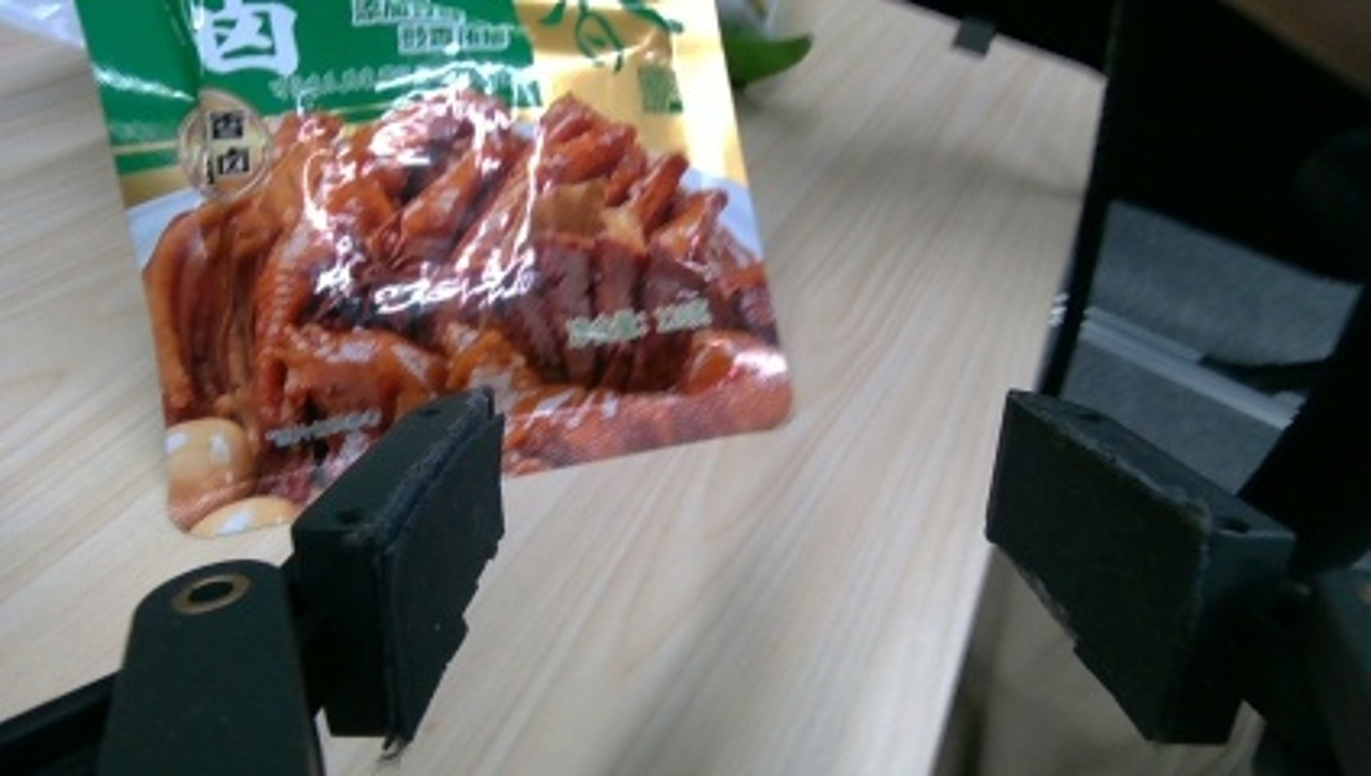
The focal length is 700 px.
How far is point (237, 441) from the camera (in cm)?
16.8
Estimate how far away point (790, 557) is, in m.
0.183
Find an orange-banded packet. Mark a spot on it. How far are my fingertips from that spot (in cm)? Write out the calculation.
Where the fingertips would meet: pixel (745, 435), depth ≈ 11.4 cm
Orange-banded packet: pixel (434, 182), depth ≈ 18.5 cm
Ahead = object depth - fingertip depth = 18.5 - 11.4 = 7.1 cm
Right of the fingertips ≈ -7.6 cm
Down from the fingertips ≈ -6.2 cm
Straight-line distance = √(ahead² + right² + down²) = √(7.1² + (-7.6)² + (-6.2)²) = 12.1 cm
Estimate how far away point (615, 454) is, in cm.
19.4
